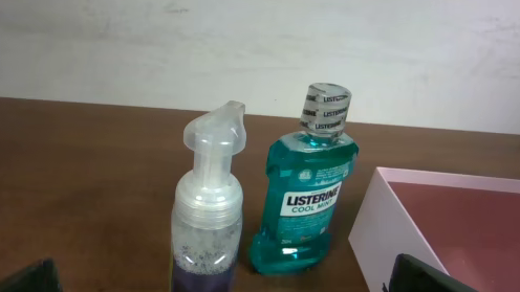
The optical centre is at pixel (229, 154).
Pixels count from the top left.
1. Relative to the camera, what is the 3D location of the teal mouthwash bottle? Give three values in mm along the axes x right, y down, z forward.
[61, 1, 247]
